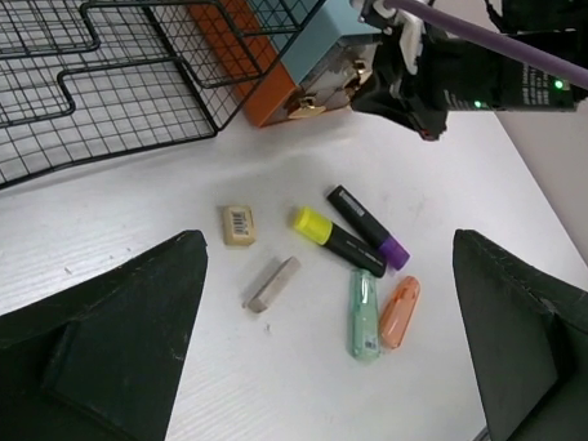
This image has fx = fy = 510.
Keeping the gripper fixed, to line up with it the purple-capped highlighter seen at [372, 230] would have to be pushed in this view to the left.
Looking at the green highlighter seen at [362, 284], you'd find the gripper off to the left in this shot.
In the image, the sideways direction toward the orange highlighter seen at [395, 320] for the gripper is right.
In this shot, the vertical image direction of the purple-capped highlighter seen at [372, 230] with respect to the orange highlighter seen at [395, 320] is up.
